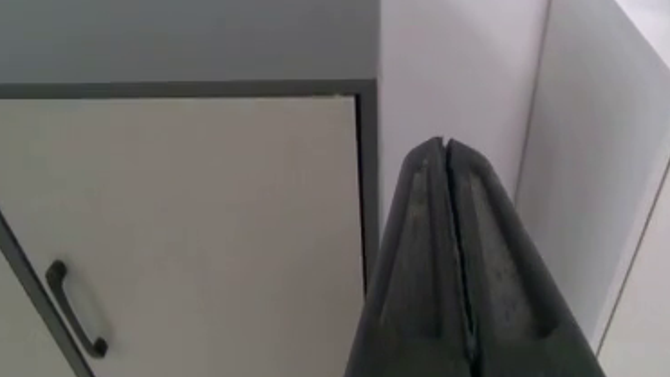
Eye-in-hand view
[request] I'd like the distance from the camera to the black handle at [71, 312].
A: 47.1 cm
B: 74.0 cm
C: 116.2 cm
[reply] A: 47.1 cm
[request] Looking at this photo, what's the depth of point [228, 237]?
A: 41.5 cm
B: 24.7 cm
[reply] A: 41.5 cm
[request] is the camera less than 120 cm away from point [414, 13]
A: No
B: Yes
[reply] B: Yes
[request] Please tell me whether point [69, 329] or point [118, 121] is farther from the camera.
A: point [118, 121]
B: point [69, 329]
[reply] B: point [69, 329]
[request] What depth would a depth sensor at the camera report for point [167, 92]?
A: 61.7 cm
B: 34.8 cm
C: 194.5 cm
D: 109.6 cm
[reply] B: 34.8 cm
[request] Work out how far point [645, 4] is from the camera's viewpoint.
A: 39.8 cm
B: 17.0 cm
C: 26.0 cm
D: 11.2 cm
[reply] A: 39.8 cm
